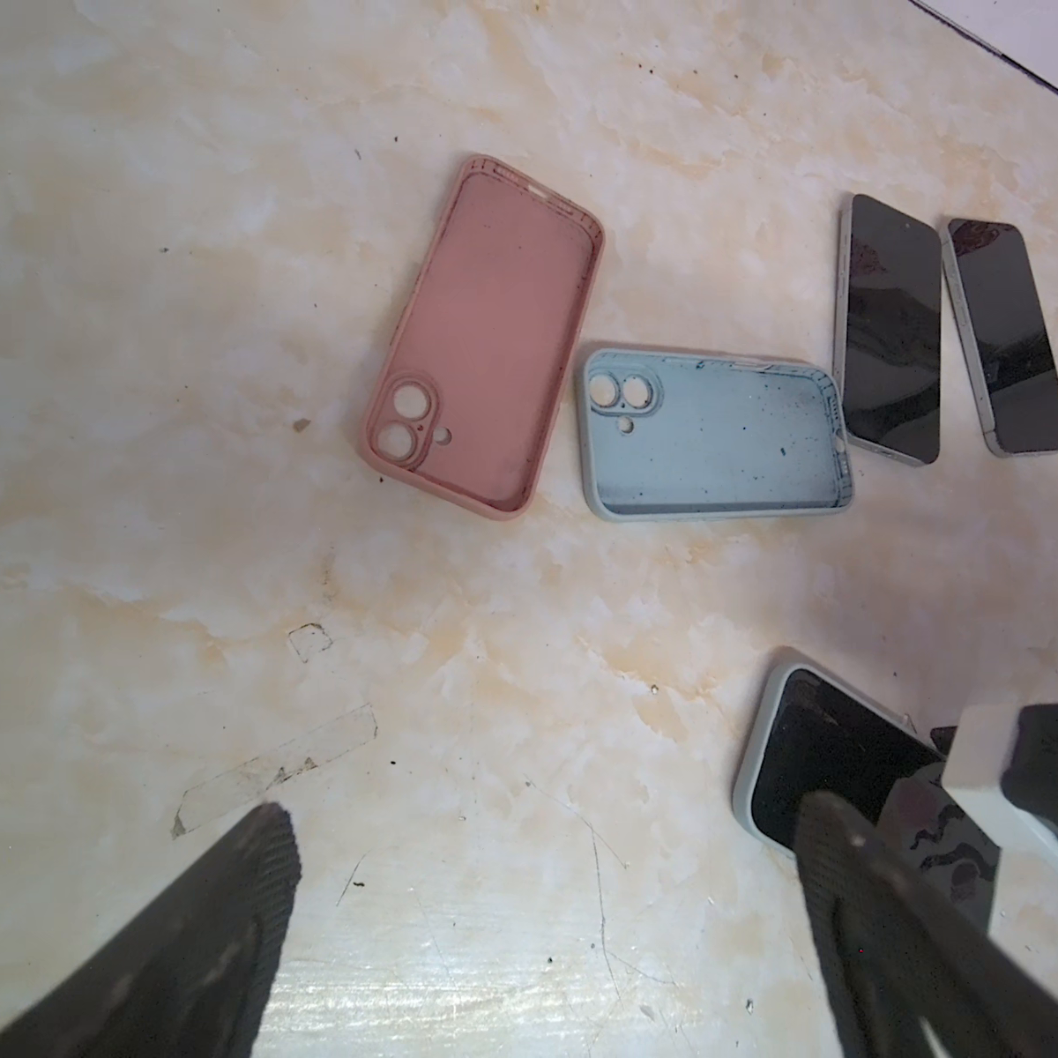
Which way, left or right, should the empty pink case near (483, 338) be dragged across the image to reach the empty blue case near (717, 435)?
right
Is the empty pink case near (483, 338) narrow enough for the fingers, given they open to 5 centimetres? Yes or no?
no
